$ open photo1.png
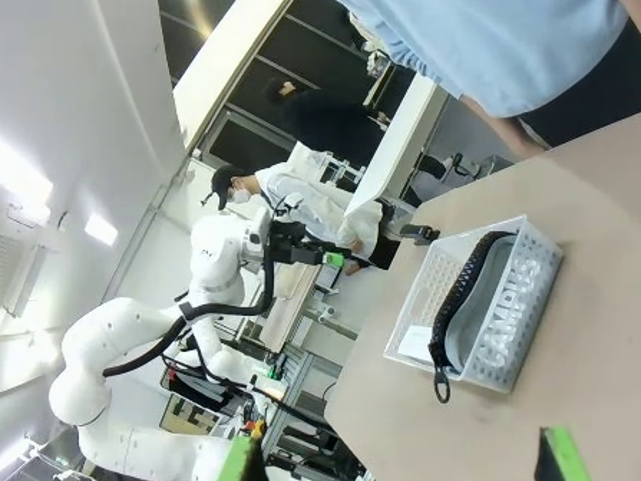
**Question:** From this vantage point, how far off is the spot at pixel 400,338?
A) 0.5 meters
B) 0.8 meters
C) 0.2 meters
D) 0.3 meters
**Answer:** B

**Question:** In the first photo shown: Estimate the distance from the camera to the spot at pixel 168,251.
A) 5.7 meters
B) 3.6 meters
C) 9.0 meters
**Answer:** A

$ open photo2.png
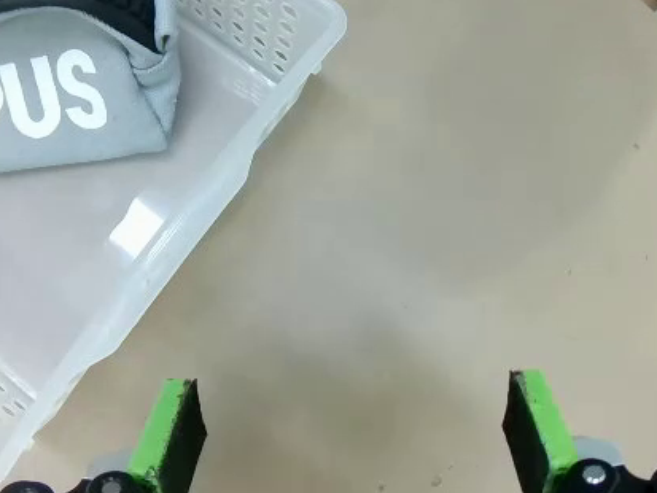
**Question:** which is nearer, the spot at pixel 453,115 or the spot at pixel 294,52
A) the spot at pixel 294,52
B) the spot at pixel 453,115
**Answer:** A

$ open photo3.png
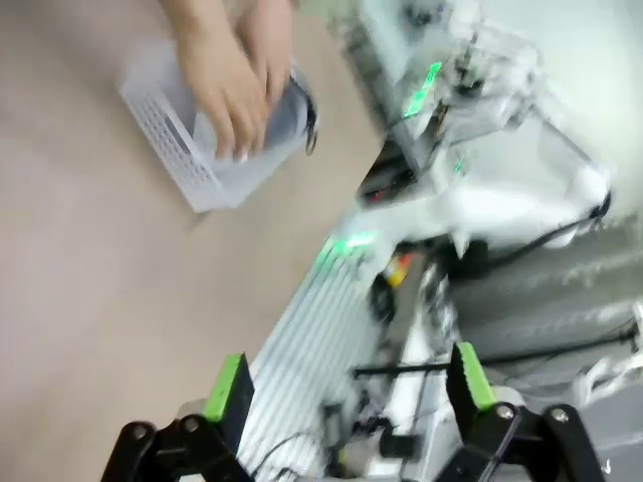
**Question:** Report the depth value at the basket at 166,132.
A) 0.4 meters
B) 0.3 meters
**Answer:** A

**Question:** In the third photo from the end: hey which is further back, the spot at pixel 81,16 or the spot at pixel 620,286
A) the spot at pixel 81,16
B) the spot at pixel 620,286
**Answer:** A

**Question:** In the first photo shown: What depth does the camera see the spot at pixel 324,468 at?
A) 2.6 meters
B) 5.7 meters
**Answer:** A

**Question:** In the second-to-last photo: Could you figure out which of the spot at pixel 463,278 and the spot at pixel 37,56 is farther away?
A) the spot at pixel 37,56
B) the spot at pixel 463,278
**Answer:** B

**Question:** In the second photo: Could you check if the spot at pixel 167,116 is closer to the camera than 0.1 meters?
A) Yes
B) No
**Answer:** B

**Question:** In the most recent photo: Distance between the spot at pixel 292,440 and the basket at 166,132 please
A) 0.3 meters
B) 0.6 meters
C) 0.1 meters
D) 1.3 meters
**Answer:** B

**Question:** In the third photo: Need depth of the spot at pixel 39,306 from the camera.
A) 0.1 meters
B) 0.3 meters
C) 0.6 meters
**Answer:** B

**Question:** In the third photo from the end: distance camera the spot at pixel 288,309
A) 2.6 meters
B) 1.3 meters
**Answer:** A

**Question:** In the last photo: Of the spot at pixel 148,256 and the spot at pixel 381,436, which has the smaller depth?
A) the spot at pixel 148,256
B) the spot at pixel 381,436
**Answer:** A

